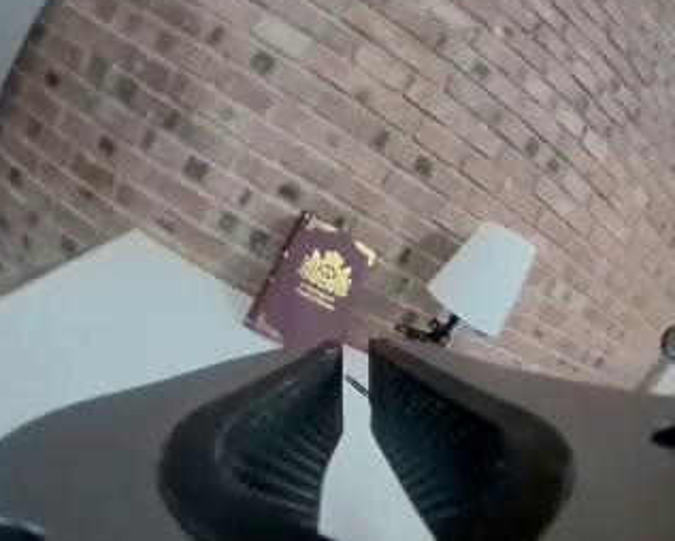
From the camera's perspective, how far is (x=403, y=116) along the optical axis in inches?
21.30

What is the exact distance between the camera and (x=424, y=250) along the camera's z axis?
0.65 metres

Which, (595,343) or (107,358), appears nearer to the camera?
(107,358)

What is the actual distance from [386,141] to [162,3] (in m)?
0.51

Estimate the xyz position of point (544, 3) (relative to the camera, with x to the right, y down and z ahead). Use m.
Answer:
(0.466, -0.558, 0.458)

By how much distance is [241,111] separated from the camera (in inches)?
20.10

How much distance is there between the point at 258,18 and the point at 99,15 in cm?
32.7

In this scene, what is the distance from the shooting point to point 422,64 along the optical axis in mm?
503

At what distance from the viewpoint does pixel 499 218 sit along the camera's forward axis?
64.6cm

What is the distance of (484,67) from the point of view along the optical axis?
0.51 metres

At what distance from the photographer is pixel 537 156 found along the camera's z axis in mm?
599

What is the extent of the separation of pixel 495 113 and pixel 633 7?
0.60m

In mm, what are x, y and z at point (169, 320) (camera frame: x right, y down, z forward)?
(-241, 81, 451)

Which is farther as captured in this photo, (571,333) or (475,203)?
(571,333)

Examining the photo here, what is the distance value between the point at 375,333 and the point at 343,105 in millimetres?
481

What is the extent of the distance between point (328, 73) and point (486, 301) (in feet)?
1.60

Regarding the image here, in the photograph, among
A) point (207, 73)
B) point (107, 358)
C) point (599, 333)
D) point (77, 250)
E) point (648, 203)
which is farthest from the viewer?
point (599, 333)

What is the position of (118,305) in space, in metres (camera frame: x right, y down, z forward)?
(-0.295, 0.062, 0.404)

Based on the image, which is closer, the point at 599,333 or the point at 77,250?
the point at 77,250

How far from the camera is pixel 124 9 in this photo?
1.325ft

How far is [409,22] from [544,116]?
36.5cm

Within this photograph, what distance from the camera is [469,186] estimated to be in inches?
23.99

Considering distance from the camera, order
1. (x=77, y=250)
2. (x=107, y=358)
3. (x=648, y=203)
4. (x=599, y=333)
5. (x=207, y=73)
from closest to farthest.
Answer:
(x=107, y=358)
(x=207, y=73)
(x=77, y=250)
(x=648, y=203)
(x=599, y=333)
